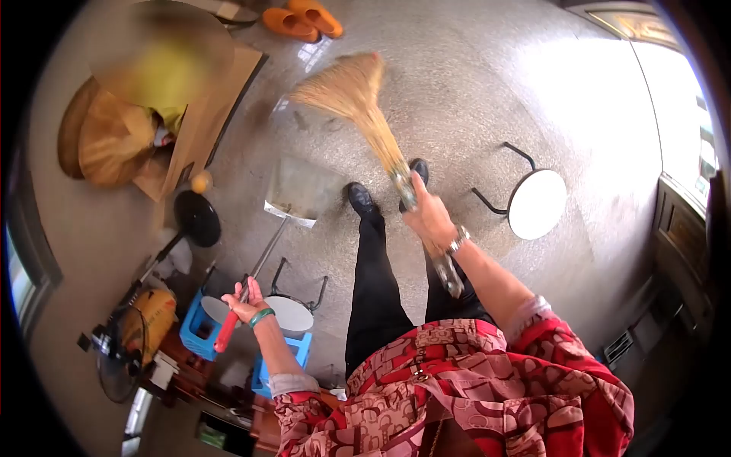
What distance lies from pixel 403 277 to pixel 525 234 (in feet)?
2.25

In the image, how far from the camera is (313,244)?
114.6 centimetres

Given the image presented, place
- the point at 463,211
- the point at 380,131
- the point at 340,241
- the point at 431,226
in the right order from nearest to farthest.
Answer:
the point at 431,226, the point at 380,131, the point at 463,211, the point at 340,241

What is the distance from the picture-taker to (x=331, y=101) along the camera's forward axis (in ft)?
1.78

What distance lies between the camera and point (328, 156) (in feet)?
2.93

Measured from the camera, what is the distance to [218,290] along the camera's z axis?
132.2 centimetres

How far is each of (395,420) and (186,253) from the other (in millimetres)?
1493

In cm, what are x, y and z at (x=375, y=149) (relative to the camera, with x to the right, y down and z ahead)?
(1.8, -16.9, 48.2)

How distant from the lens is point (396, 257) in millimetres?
1164

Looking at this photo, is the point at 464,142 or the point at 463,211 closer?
the point at 464,142

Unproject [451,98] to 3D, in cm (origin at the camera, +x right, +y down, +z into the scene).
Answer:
(32.1, -48.9, 74.8)

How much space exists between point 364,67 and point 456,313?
69.4 cm

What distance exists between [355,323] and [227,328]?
11.82 inches

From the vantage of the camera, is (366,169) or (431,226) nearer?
(431,226)

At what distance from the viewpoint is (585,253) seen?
3.653ft

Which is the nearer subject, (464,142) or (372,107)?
(372,107)

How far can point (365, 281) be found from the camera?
0.61 m

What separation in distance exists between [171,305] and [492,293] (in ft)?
5.92

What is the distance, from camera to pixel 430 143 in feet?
2.80

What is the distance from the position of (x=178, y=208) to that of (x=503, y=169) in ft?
5.65

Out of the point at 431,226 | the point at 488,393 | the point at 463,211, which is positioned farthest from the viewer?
the point at 463,211

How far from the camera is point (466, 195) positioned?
0.97 m

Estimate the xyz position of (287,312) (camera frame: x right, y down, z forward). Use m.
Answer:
(-0.371, 0.398, 1.012)
